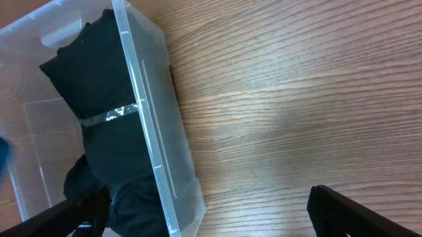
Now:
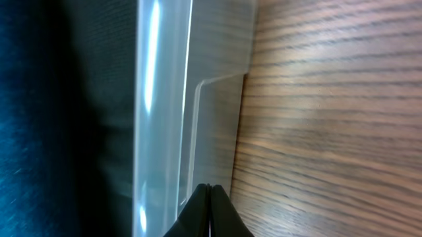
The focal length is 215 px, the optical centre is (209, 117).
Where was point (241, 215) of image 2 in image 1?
[194, 142]
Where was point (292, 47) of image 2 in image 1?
[192, 53]
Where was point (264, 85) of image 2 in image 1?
[185, 73]
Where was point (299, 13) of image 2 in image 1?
[190, 39]
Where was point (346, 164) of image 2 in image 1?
[227, 96]
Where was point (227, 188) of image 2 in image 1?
[182, 130]
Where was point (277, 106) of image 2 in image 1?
[194, 81]
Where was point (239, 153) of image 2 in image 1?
[182, 109]
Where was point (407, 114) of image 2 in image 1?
[240, 68]
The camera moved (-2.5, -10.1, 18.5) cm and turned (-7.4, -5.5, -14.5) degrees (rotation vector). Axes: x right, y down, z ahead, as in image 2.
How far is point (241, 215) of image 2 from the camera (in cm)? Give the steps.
Match in image 1: (194, 142)
Lens distortion: small
With the camera's turn undone = (194, 142) rotated by (7.4, 5.5, 14.5) degrees = (212, 112)
Shift in y = 112 − 215 = -103 px
Pixels from centre = 112 − 117 = -5 px
Depth = (focal length × move down − pixels from centre × move ahead) / shift = (215 × (-10.1) − (-5) × 18.5) / (-103) = (-2171.5 − (-92.5)) / (-103) = -2079 / (-103) = 20.2 cm
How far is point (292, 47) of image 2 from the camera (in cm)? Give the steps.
Match in image 1: (192, 53)
Lens distortion: small
With the camera's turn undone = (192, 53) rotated by (7.4, 5.5, 14.5) degrees = (233, 22)
Shift in x = 233 − 292 = -59 px
Pixels from centre = 233 − 209 = 24 px
Depth = (focal length × move right − pixels from centre × move ahead) / shift = (215 × (-2.5) − 24 × 18.5) / (-59) = (-537.5 − 444) / (-59) = -981.5 / (-59) = 16.6 cm
